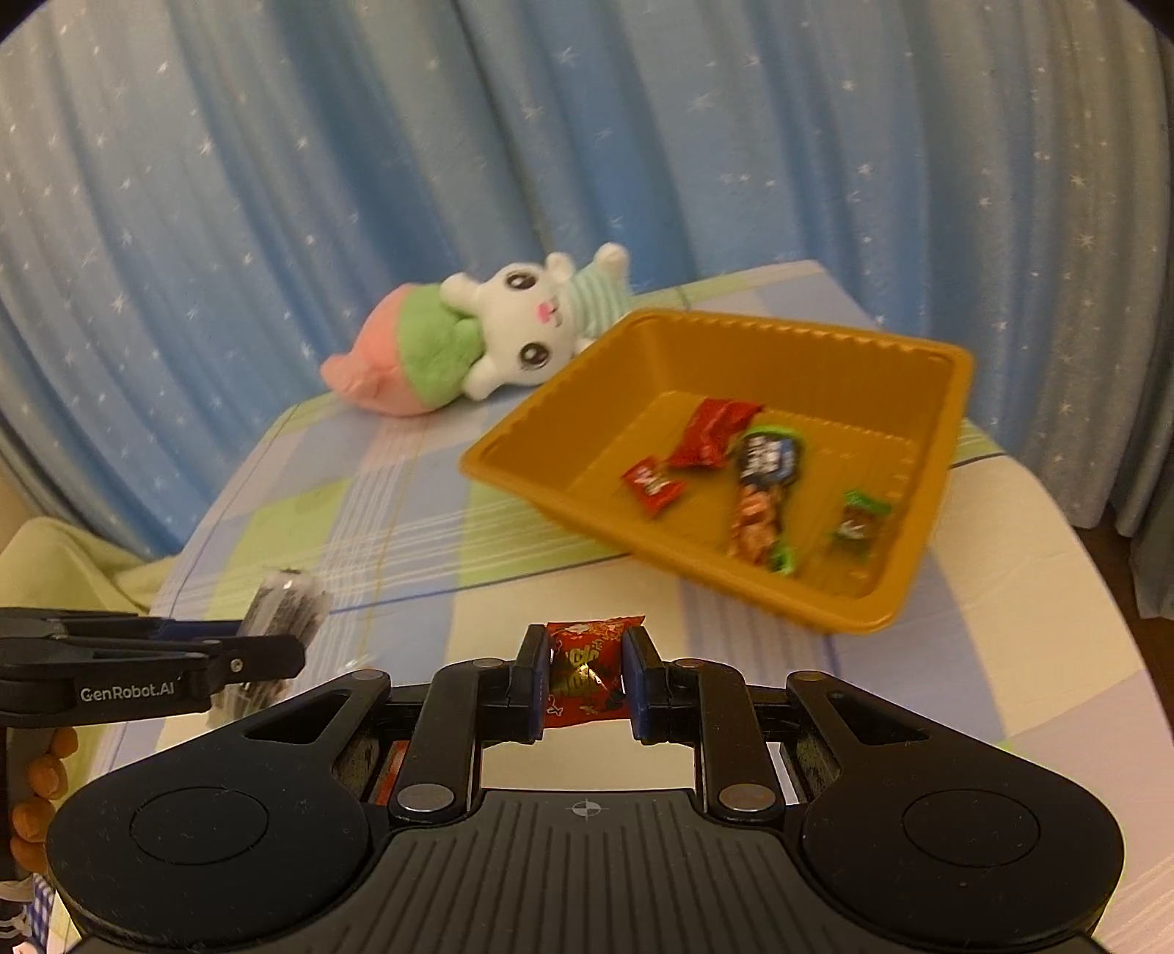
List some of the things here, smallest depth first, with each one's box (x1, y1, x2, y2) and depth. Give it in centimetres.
- clear plastic packet: [208, 570, 332, 728]; 21.9 cm
- small green packet: [832, 489, 892, 556]; 27.9 cm
- orange plastic tray: [462, 309, 972, 633]; 32.9 cm
- white plush toy: [440, 243, 630, 401]; 48.8 cm

